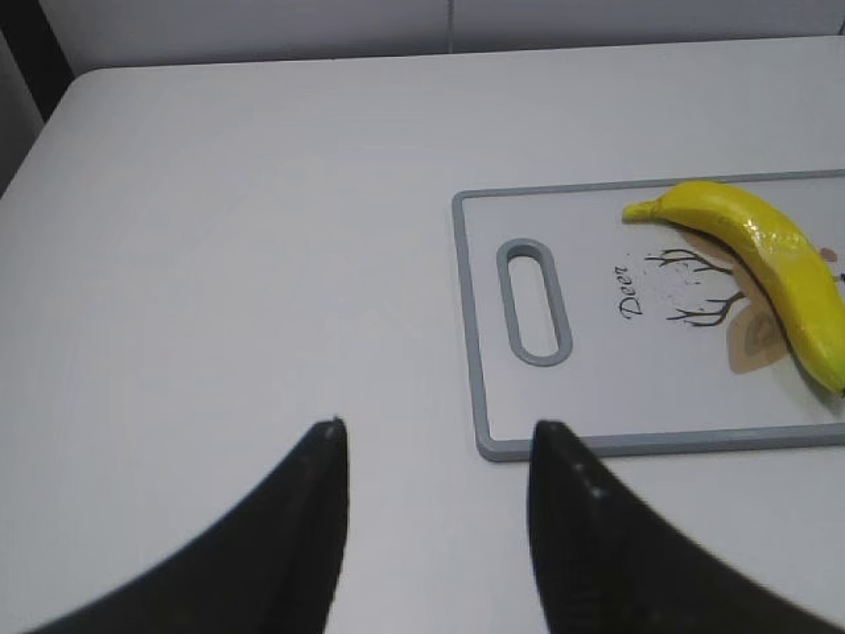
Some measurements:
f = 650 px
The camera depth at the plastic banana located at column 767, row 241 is 16.8 inches.
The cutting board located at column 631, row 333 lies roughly 12.9 inches from the fingertips.
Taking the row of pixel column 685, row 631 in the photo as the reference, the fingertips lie above it.
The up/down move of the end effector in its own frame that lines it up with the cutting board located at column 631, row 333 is 3.8 inches down.
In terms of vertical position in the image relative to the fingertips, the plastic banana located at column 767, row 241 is further up.
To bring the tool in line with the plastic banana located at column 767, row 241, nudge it right.
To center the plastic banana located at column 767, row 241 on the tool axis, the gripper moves 8.6 inches to the right and 1.7 inches down.
